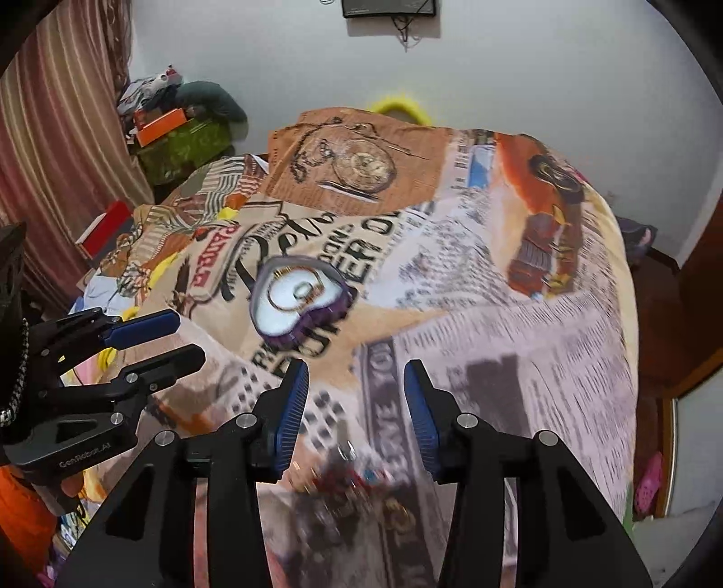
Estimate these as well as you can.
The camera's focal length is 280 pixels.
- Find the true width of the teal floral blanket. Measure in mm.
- No teal floral blanket in view.
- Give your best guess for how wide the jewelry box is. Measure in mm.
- 100 millimetres.
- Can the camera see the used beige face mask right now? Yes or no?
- No.
